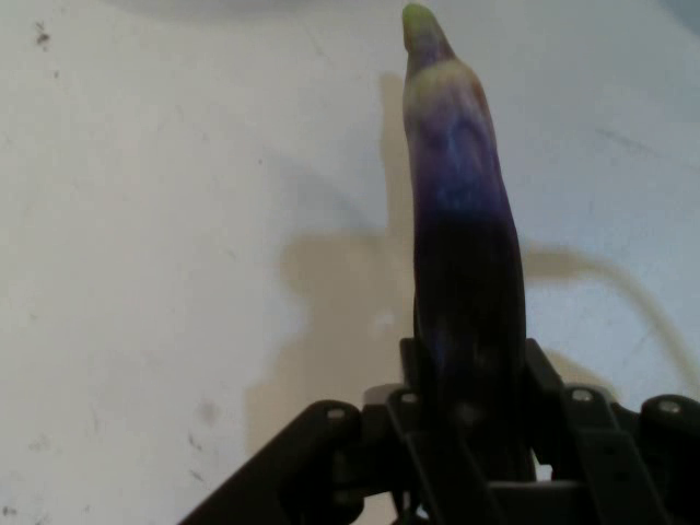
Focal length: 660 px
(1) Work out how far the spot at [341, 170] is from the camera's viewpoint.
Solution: Roughly 0.261 m.
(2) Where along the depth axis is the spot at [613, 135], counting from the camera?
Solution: Around 0.245 m.
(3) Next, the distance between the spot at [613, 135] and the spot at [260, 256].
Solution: About 0.141 m, straight-line.
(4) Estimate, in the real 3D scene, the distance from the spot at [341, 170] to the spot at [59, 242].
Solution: Close to 0.123 m.
